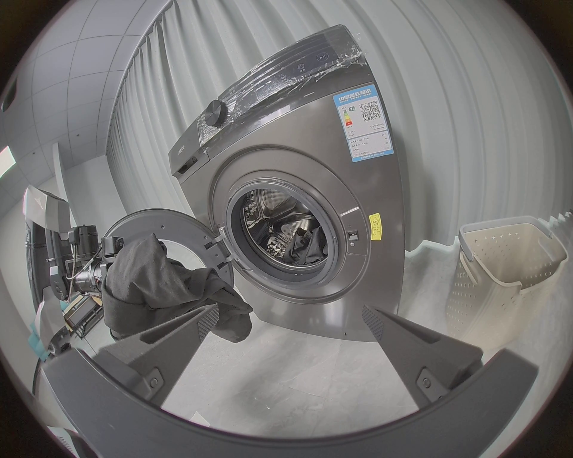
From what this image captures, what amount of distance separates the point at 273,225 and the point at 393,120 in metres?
0.746

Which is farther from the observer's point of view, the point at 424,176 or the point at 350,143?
the point at 424,176

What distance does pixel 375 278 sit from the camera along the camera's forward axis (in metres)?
0.308

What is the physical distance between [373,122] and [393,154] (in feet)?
0.183

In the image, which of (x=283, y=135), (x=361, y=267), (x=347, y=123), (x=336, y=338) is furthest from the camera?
(x=336, y=338)

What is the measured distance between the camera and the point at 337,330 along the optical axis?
466 millimetres

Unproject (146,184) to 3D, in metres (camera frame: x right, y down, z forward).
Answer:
(-1.785, -0.567, 1.498)

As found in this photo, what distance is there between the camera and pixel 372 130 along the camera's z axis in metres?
0.188

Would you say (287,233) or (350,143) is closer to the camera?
(350,143)

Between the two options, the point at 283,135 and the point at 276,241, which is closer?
the point at 283,135

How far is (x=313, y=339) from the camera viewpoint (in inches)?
21.36

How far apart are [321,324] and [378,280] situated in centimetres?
29.6

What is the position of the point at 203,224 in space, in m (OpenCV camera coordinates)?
(-0.256, -0.014, 0.442)

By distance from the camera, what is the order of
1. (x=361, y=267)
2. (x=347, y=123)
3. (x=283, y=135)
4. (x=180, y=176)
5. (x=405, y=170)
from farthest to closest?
(x=405, y=170)
(x=180, y=176)
(x=361, y=267)
(x=283, y=135)
(x=347, y=123)

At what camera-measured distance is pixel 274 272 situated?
1.616 feet

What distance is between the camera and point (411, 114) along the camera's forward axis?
47.9 centimetres

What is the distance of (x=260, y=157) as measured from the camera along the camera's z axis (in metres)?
0.294

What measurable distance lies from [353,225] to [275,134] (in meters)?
0.221

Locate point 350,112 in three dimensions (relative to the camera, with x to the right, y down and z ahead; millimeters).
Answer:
(95, -173, 187)

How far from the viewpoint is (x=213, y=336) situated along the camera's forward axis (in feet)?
2.262

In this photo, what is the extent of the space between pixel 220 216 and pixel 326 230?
0.311 metres

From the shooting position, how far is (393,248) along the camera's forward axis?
259 millimetres

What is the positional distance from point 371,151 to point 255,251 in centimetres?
44.0
